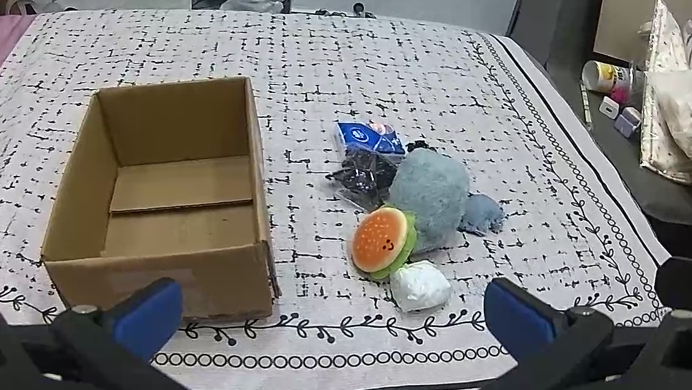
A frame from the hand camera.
Edge to edge, the burger plush near <384, 239> spans 50 mm.
Out of the blue tissue pack and the cardboard box near <162, 189>, closest to the camera is the cardboard box.
